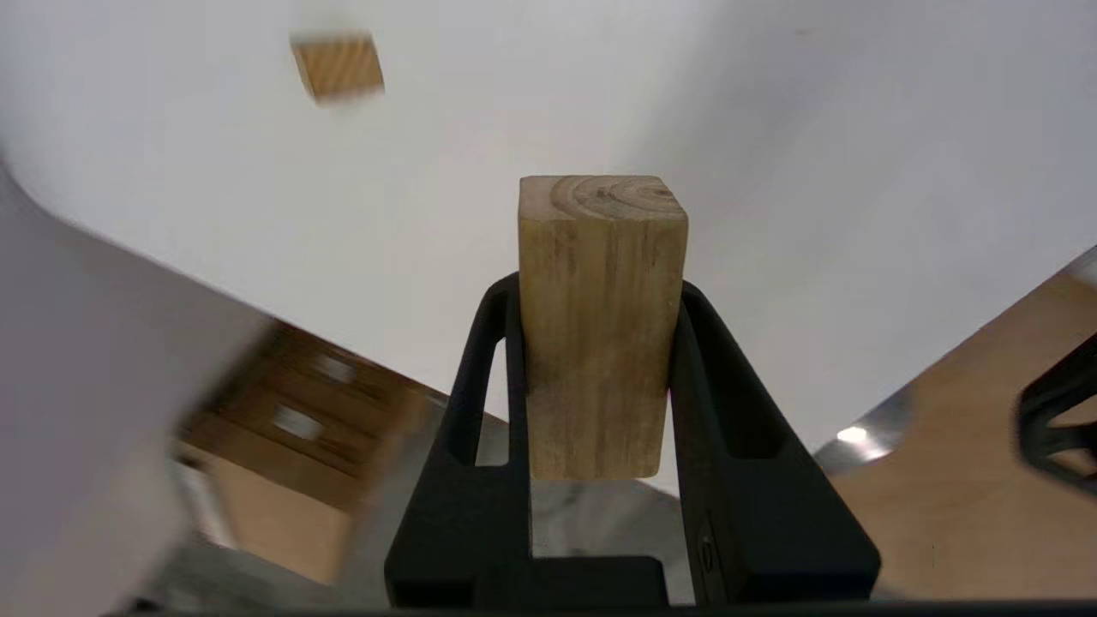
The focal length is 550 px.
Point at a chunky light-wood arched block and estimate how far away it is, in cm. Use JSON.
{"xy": [600, 325], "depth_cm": 10.4}
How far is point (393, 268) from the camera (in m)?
0.36
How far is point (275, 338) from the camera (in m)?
1.07
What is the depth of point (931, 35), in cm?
21.2
